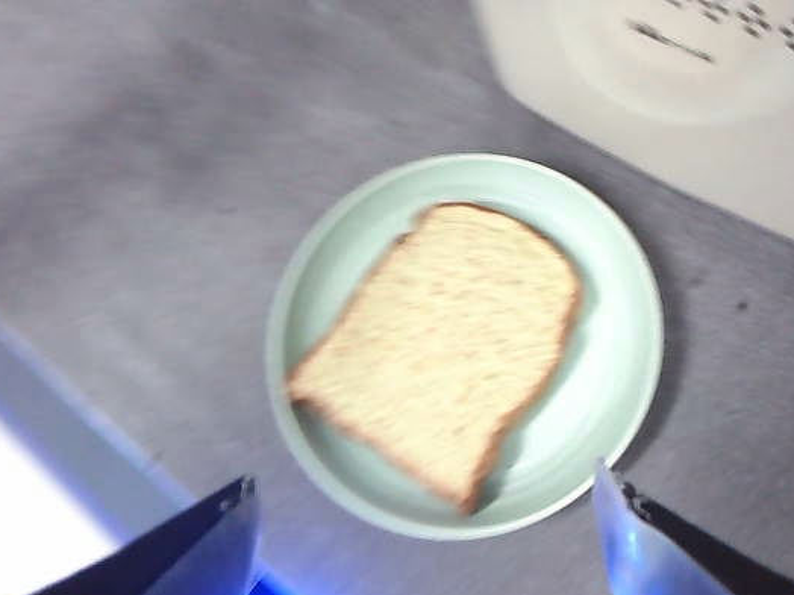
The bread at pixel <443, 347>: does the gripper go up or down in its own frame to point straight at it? down
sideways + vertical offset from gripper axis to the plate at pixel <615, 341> 9.2 cm to the right; 4.1 cm down
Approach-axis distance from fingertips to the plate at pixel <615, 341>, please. 20.3 cm
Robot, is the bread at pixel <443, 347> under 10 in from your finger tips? yep
